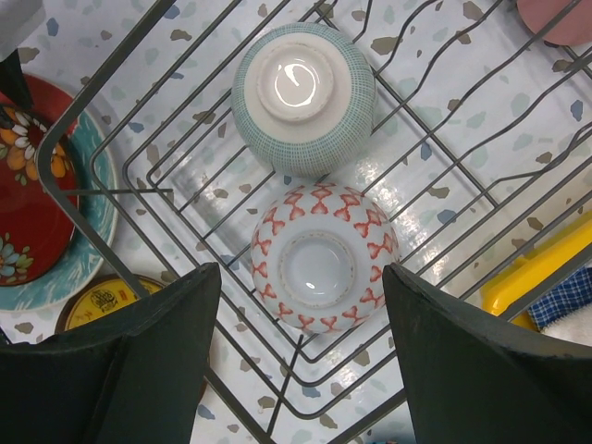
Prompt: How far to the left or right of where the gripper is pointing is the patterned bowl at pixel (324, 244)? [inches] Positive means left.
Response: -0.6

Prompt: The patterned bowl at pixel (324, 244): still ahead of the fingertips after they advance 3 in in the direction they face? Yes or no?
Response: No

